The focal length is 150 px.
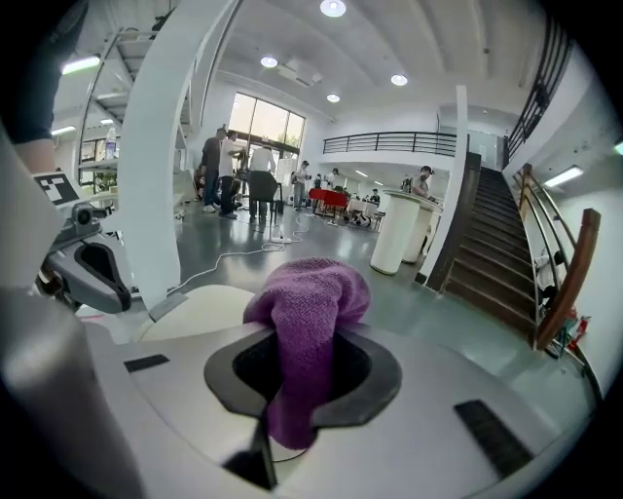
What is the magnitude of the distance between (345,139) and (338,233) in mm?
5863

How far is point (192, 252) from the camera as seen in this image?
3.533 feet

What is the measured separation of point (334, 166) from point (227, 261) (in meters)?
7.567

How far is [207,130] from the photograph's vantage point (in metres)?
3.825

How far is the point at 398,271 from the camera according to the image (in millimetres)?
1434

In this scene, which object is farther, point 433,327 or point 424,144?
point 424,144

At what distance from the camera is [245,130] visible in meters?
4.737

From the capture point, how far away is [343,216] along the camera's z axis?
4752 mm

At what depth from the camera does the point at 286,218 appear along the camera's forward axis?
10.116 ft

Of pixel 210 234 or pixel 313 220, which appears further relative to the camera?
pixel 313 220

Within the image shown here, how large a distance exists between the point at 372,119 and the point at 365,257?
656.8 centimetres

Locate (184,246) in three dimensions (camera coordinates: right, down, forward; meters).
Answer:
(-1.193, 0.006, 1.154)

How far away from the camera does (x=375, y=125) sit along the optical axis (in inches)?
187.19

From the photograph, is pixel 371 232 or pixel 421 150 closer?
pixel 371 232

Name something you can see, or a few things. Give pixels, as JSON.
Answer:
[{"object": "dark staircase", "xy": [496, 263]}, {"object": "round ceiling lights", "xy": [332, 8]}]

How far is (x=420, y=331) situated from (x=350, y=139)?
7.392 m

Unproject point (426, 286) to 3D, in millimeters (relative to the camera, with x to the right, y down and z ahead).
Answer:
(1127, 391, 1168)

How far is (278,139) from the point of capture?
5.698 metres
